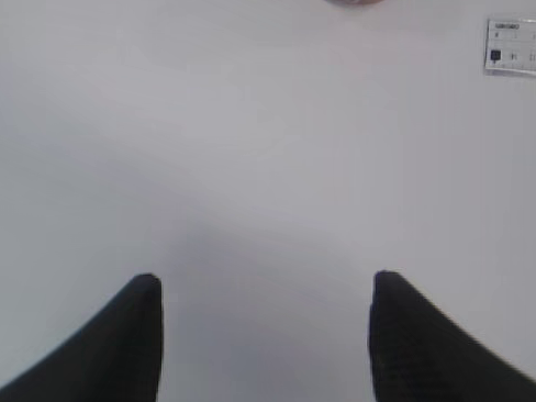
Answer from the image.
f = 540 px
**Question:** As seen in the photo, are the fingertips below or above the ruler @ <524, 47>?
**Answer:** below

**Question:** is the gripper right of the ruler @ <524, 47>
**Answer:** no

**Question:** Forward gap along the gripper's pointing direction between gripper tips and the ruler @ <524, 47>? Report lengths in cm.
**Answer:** roughly 19.0 centimetres

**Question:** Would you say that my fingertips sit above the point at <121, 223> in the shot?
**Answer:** no

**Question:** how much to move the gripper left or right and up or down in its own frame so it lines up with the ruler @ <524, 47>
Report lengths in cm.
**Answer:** 13.6 centimetres to the right and 3.0 centimetres up

